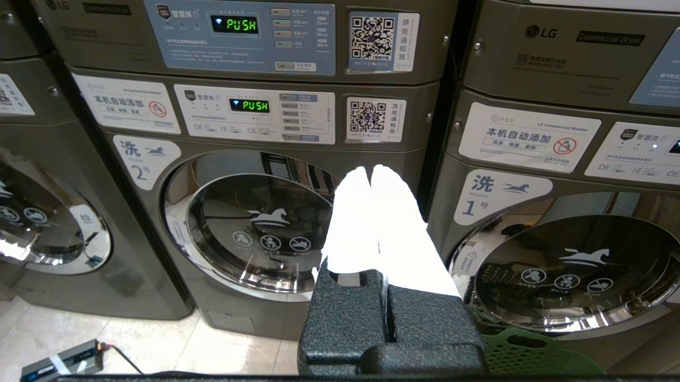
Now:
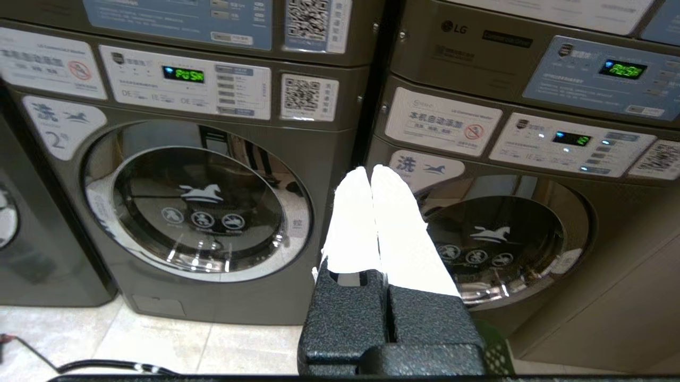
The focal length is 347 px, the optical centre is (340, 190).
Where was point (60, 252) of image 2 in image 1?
[145, 271]
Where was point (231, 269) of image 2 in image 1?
[299, 289]
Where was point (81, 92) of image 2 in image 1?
[159, 129]
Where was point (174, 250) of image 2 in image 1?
[245, 271]
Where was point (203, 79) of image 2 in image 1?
[268, 109]
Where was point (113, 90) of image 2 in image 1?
[186, 125]
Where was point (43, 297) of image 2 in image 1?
[133, 310]
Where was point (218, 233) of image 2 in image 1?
[286, 255]
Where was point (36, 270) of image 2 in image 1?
[127, 287]
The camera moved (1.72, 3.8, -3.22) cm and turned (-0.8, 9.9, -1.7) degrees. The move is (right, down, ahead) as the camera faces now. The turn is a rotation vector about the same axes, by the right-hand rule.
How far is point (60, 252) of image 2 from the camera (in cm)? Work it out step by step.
Match in image 1: (145, 271)
Lens distortion: small
Corrected for the turn = (145, 271) rotated by (0.8, -9.9, 1.7) degrees = (55, 268)
Parallax in y = 268 − 252 = 16 px
Pixels from centre = 268 − 190 = 78 px
Depth = (focal length × move down − pixels from centre × move ahead) / parallax = (347 × 3.8 − 78 × (-3.22)) / 16 = (1318.6 − (-251.16)) / 16 = 1569.76 / 16 = 98.1 cm
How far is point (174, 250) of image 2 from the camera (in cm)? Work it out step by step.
Match in image 1: (245, 271)
Lens distortion: small
Corrected for the turn = (245, 271) rotated by (0.8, -9.9, 1.7) degrees = (175, 267)
Parallax in y = 267 − 250 = 17 px
Pixels from centre = 267 − 190 = 77 px
Depth = (focal length × move down − pixels from centre × move ahead) / parallax = (347 × 3.8 − 77 × (-3.22)) / 17 = (1318.6 − (-247.94)) / 17 = 1566.54 / 17 = 92.1 cm
